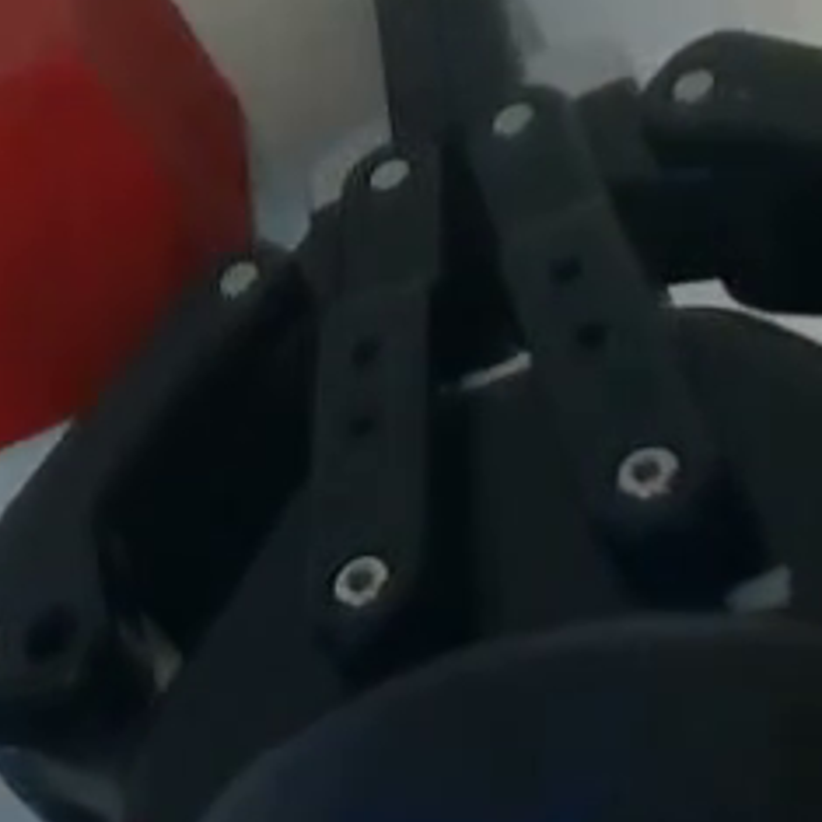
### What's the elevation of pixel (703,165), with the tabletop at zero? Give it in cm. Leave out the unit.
9.8

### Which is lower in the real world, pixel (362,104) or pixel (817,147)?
pixel (362,104)

